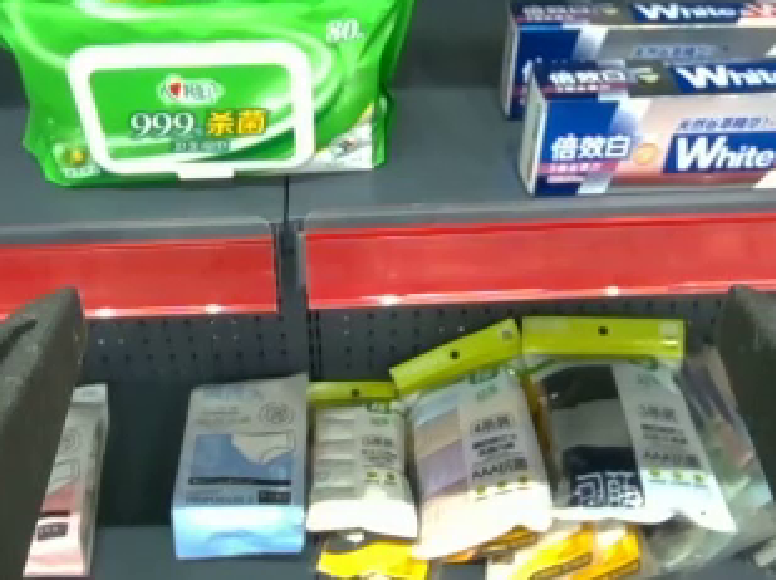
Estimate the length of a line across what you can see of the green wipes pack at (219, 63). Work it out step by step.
Physical size ≈ 18.3 cm
Endpoints: (24, 75), (398, 53)
Apparent size = √((398 − 24)² + (75 − 53)²) = 375 px
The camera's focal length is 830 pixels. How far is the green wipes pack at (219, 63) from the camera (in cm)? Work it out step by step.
Depth = focal length × physical size ÷ apparent size = 830 × 18.3 ÷ 375 = 40.5 cm
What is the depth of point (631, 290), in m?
0.431
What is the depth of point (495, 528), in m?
0.711
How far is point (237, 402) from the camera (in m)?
0.849
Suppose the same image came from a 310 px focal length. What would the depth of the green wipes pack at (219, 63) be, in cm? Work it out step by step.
Depth = focal length × physical size ÷ apparent size = 310 × 18.3 ÷ 375 = 15.1 cm
